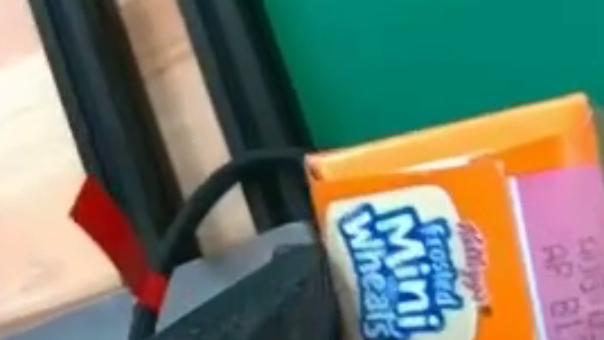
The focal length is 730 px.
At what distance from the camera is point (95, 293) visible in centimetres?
25.1

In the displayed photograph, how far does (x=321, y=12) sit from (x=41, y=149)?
0.105 metres

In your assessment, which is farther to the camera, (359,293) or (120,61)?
(120,61)

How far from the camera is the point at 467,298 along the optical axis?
9.5 cm

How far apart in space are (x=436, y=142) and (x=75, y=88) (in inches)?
6.96

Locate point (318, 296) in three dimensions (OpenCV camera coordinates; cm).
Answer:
(0.3, 1.7, 10.0)

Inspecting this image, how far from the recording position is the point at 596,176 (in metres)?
0.090

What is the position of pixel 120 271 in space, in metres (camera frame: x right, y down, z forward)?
(-0.044, 0.025, 0.191)

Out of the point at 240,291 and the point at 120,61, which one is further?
the point at 120,61

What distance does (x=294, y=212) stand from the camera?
222 mm

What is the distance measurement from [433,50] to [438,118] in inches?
0.82

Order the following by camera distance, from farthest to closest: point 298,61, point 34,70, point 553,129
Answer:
point 34,70 > point 298,61 > point 553,129

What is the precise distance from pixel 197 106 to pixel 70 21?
0.164 feet

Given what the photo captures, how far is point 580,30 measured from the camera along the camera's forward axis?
0.201 meters

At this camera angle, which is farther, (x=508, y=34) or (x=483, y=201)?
(x=508, y=34)

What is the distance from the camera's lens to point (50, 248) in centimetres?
26.1

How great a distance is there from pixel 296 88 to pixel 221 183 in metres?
0.039

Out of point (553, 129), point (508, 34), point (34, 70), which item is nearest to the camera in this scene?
point (553, 129)

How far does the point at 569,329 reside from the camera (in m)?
0.091

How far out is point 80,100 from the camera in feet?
0.810

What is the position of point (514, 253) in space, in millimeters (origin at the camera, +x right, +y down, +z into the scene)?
(28, 11, 92)

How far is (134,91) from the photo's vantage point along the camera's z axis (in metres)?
0.247
